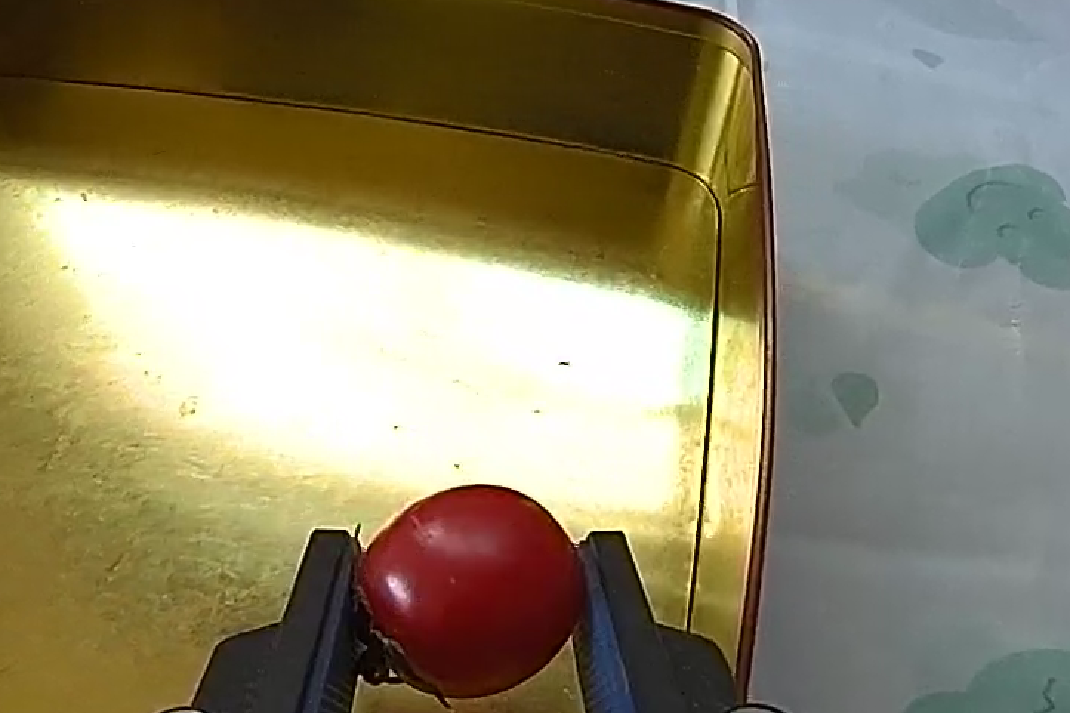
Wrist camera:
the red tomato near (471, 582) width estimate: 2.6 cm
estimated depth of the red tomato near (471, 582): 10.4 cm
